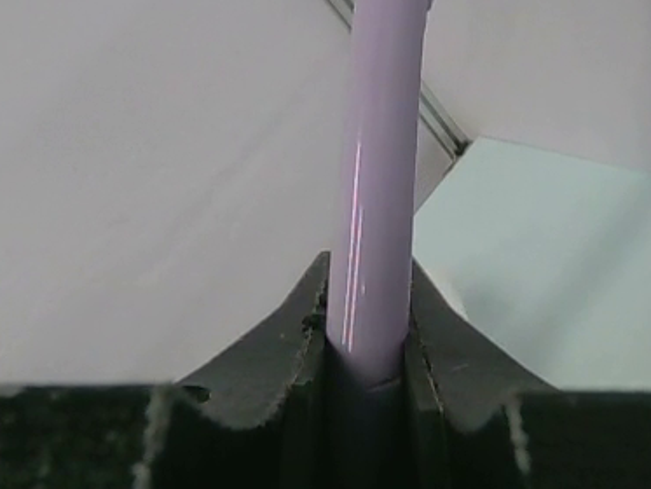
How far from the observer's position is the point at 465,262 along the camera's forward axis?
2.729 ft

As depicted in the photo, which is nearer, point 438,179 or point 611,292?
point 611,292

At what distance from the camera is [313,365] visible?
88 mm

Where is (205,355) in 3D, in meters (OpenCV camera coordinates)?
(-0.161, 0.148, 0.951)

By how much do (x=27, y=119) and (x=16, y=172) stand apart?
0.060 meters

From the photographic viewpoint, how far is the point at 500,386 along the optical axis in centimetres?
7.8

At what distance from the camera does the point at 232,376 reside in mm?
84

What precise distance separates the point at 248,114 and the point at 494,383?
0.836 meters

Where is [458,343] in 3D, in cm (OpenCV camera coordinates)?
(1.8, 1.3, 9.4)

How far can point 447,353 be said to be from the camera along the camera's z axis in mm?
90

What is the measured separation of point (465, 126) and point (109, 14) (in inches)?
19.92

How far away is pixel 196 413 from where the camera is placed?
0.139ft

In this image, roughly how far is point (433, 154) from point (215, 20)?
14.88 inches

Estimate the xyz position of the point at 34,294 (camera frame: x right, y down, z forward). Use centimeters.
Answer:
(-34.0, 5.7, 82.8)

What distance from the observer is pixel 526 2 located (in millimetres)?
632

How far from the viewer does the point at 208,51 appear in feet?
2.755

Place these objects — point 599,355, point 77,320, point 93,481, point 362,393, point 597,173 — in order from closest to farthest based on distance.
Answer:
point 93,481, point 362,393, point 599,355, point 597,173, point 77,320

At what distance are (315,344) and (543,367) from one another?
620 mm

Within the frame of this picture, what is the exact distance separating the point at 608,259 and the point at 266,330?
0.667 m

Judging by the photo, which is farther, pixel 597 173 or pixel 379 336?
pixel 597 173

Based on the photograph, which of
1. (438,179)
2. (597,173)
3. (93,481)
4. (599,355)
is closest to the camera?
(93,481)

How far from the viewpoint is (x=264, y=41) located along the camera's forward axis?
2.849 feet
